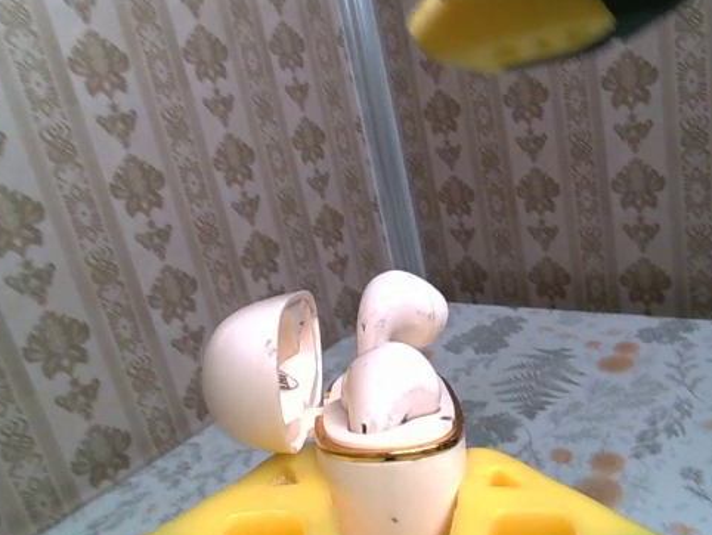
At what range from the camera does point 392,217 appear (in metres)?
0.999

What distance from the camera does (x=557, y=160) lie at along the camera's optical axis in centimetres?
79.6

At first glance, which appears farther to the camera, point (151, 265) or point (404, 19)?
point (404, 19)

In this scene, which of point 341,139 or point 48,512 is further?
point 341,139

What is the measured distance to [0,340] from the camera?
1.903ft

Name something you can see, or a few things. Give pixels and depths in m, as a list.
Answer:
- charging case (387, 523): 0.077 m

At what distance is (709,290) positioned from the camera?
718mm

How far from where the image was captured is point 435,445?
0.252ft

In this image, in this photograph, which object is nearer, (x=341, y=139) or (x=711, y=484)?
(x=711, y=484)

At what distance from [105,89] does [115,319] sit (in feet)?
0.846

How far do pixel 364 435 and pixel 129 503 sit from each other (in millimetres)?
597

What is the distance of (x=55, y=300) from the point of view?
617 mm

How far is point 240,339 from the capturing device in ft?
0.289

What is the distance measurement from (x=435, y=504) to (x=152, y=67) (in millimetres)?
716

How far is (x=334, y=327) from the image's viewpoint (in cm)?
91.9

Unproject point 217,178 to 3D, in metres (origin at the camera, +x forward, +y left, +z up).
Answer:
(0.761, 0.179, 0.116)

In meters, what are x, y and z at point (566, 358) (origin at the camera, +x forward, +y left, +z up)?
(0.665, -0.248, -0.107)

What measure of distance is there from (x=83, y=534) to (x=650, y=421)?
0.545m
